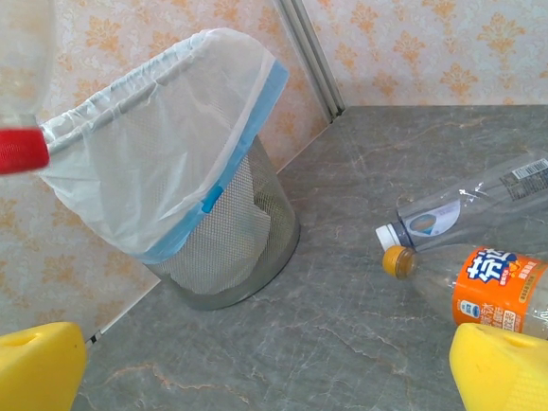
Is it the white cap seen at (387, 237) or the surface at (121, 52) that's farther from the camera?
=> surface at (121, 52)
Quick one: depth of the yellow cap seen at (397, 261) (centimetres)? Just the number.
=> 35.2
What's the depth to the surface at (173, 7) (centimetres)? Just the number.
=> 60.2
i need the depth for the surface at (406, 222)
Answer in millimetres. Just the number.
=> 381
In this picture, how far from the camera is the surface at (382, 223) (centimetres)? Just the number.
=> 46.8
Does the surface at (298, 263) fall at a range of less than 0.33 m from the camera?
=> no
